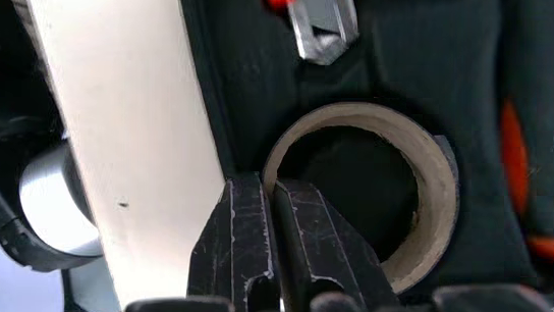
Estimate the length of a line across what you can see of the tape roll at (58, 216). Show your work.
True size ≈ 7.0 cm
Opposite edges: (38, 156), (71, 253)
Size in pixels = √((71 - 38)² + (253 - 156)²) = 102 px
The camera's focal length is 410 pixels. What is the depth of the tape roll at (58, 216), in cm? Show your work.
Distance = focal length · true size / size in pixels = 410 · 7.0 / 102 = 28.1 cm
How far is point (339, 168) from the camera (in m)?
0.114
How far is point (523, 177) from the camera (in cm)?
10.5
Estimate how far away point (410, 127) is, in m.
0.105
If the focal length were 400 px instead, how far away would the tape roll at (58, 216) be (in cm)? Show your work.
Distance = focal length · true size / size in pixels = 400 · 7.0 / 102 = 27.5 cm
